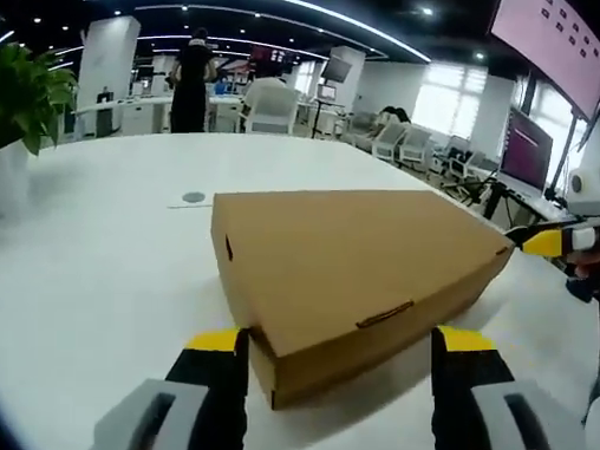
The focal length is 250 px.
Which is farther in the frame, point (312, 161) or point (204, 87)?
point (204, 87)

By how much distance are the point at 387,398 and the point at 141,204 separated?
0.410 m

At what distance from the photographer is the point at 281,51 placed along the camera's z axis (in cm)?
275.2

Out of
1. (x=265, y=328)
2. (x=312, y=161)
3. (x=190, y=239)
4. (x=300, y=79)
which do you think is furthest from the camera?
(x=300, y=79)

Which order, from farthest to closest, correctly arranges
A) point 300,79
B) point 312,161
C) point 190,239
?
point 300,79 → point 312,161 → point 190,239

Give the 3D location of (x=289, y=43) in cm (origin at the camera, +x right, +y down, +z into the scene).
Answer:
(-45.7, -482.9, 538.5)

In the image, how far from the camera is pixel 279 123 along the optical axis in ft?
7.625

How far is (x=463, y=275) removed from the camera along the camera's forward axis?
0.499 ft

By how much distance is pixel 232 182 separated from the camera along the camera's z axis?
47.4cm

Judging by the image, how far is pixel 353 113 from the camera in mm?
3401

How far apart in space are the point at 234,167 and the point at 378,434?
1.808 ft

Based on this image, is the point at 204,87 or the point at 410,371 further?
the point at 204,87

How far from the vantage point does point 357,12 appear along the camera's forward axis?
10.388 feet

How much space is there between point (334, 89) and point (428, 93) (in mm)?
2685

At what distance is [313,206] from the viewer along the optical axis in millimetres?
213

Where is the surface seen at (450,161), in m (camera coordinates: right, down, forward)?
(2.542, -1.103, 3.599)

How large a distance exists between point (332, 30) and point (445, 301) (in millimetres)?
5983

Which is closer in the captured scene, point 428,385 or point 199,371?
point 199,371

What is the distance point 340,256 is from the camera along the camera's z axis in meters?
0.155

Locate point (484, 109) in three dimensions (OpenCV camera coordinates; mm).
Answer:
(3416, -2231, 3378)

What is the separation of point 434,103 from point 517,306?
547.5 centimetres

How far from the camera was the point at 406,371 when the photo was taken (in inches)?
6.79

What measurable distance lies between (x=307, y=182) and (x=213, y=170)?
0.692 feet
